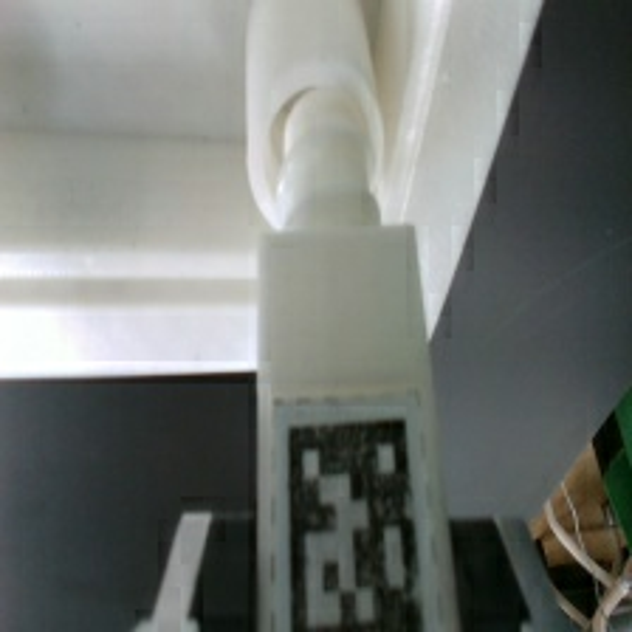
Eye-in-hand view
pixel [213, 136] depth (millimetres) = 136
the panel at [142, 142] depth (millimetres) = 133
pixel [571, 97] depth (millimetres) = 146
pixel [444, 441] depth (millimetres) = 247
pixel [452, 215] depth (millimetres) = 126
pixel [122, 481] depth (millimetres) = 229
